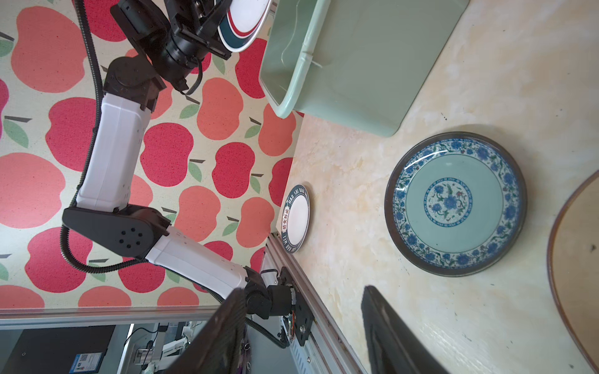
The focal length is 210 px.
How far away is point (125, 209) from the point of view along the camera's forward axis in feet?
1.21

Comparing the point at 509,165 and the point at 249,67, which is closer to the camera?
the point at 509,165

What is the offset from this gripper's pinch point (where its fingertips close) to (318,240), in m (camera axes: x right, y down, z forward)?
(0.037, 0.084, 0.389)

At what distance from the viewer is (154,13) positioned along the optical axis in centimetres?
35.5

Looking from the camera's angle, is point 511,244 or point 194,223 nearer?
point 511,244

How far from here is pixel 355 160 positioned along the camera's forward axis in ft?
1.37

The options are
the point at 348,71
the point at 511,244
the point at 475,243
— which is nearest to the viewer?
the point at 511,244

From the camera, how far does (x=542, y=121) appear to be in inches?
7.34

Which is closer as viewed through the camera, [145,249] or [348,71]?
[348,71]

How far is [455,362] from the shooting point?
0.21 metres

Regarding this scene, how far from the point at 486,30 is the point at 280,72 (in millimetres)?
409

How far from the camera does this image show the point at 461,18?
274 millimetres

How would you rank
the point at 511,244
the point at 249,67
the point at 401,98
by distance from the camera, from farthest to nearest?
the point at 249,67 → the point at 401,98 → the point at 511,244

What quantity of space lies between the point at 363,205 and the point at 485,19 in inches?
10.92

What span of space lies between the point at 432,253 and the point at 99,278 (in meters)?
0.88

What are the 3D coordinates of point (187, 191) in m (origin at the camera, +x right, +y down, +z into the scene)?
(-0.380, 0.041, 0.689)

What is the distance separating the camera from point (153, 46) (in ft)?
1.20

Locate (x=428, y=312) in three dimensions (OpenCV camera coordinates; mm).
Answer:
(144, 145, 241)

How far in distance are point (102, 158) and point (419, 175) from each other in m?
0.48

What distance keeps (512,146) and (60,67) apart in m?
0.91

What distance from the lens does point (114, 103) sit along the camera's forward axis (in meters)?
0.33

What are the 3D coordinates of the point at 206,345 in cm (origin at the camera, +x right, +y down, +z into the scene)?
(-2.8, 4.6, 6.2)

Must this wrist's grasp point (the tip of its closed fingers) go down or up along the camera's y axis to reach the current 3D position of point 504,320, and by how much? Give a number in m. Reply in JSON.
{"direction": "down", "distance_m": 0.067}

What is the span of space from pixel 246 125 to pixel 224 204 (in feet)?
0.90

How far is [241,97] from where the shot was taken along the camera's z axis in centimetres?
71.2

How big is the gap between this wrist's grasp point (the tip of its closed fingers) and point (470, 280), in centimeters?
21.1

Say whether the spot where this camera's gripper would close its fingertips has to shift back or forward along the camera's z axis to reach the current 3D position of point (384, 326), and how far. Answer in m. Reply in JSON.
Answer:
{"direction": "back", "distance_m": 0.024}
